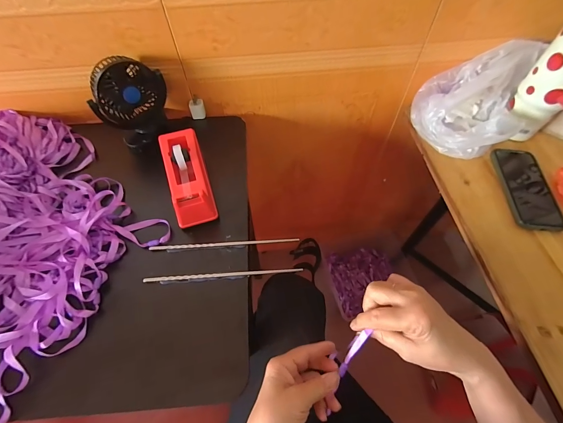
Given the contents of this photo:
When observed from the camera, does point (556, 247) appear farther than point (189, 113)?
No

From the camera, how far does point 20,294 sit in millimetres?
391

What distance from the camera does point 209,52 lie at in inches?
20.23

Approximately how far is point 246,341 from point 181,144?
0.310 metres

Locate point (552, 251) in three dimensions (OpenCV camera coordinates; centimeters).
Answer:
(42.1, 6.2, 44.2)

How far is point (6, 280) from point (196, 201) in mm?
283

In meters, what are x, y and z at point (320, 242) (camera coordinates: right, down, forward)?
(0.157, 0.125, 1.142)

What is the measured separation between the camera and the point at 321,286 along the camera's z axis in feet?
3.800

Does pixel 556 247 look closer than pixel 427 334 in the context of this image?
No

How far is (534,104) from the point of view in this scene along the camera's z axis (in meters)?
0.505

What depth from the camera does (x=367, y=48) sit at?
535 millimetres

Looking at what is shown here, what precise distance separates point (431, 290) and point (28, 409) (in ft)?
3.592

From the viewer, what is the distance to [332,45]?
523 mm

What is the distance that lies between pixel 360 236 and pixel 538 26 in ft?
2.517

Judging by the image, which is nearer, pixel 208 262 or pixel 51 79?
pixel 208 262

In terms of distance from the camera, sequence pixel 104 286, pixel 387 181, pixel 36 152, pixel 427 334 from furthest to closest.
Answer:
pixel 387 181 → pixel 36 152 → pixel 104 286 → pixel 427 334

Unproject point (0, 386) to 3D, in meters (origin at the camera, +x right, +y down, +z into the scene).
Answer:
(-0.338, 0.210, 0.341)

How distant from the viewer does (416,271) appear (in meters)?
1.061

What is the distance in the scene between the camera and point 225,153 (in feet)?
2.166

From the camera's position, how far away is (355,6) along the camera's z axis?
470 millimetres

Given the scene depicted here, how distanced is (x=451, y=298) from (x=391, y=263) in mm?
231

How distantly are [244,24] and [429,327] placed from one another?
0.514 meters

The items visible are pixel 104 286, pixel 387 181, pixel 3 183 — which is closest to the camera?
pixel 104 286
